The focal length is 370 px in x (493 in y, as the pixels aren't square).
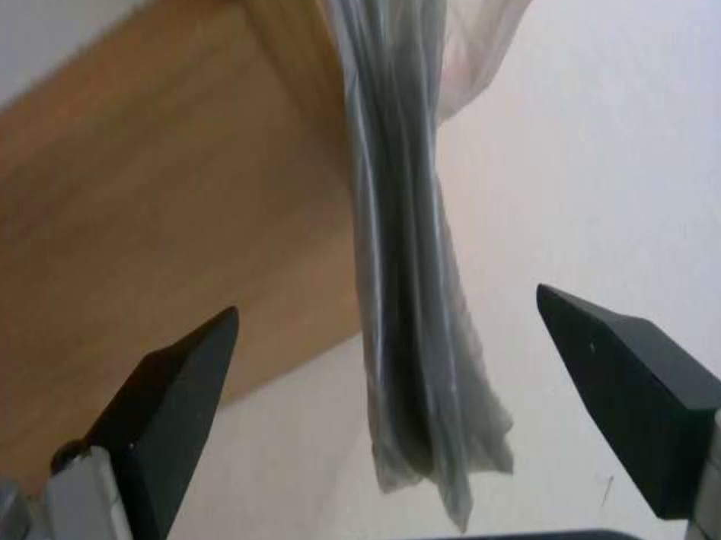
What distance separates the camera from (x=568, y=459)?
0.32m

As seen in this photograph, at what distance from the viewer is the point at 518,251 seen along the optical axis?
35.3 cm

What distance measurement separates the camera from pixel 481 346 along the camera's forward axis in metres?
0.35

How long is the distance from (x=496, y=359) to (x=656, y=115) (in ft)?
0.75

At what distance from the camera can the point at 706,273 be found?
314 mm

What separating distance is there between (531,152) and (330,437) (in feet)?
0.95

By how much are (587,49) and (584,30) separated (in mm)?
17

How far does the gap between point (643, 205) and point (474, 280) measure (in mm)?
158

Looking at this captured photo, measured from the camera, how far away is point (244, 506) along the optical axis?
0.38 meters

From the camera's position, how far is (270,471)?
375 millimetres

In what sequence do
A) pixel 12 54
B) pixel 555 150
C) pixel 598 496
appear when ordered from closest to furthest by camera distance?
1. pixel 598 496
2. pixel 555 150
3. pixel 12 54

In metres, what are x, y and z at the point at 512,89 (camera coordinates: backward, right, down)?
(-0.381, 0.156, -0.140)

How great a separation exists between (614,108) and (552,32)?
0.09m

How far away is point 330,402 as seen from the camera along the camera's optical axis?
1.220 ft

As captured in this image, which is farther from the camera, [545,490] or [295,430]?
[295,430]

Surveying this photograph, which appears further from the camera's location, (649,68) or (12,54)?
(12,54)

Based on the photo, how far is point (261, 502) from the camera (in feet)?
1.22

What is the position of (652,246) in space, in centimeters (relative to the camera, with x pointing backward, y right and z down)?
(-32.7, 26.0, -1.6)

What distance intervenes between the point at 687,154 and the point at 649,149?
0.03 meters

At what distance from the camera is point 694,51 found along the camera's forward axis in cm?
34.5

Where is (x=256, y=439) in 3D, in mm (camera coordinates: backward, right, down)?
(-384, -108, 132)

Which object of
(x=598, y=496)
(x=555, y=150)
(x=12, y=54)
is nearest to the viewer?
(x=598, y=496)

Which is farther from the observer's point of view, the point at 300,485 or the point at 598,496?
the point at 300,485
